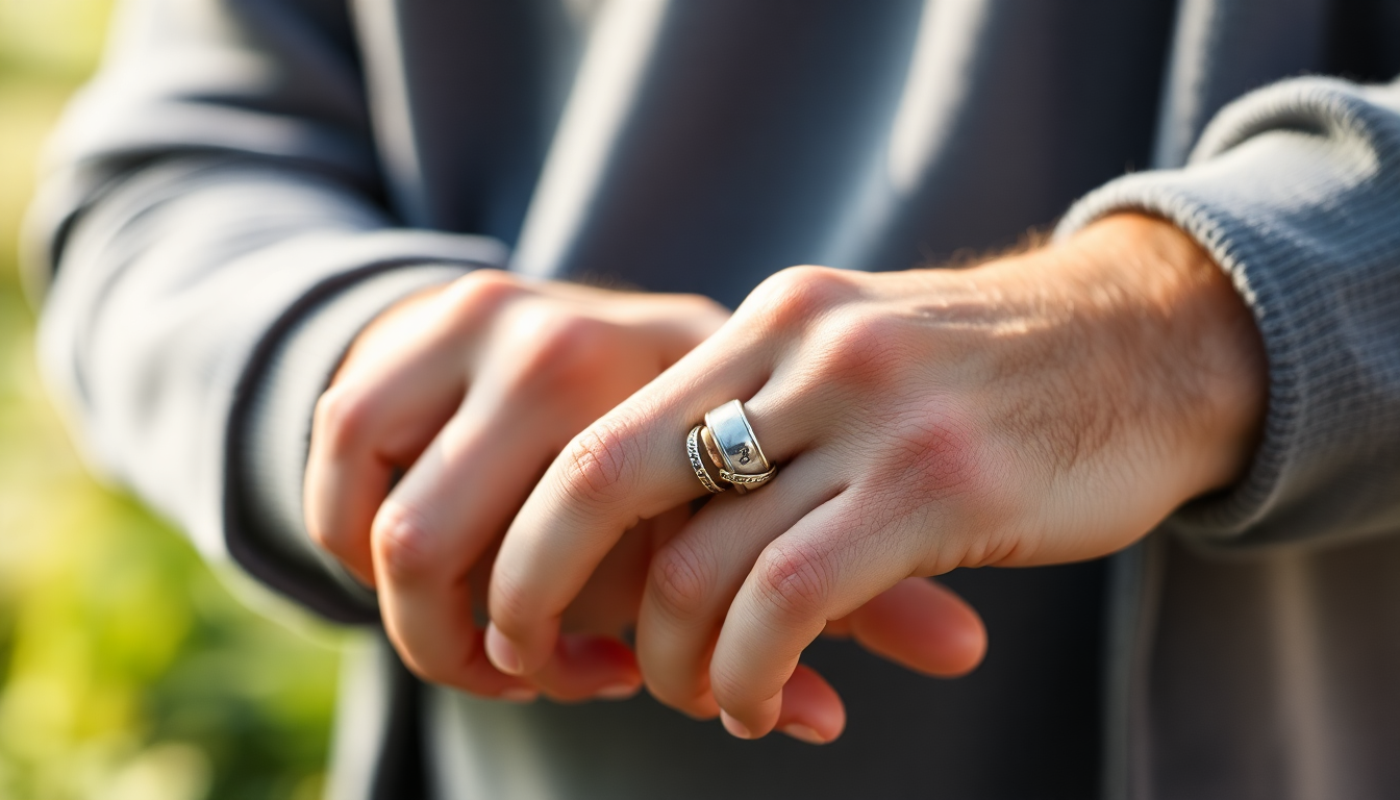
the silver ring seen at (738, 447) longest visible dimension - 0.8 inches
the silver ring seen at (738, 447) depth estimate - 11.7 inches
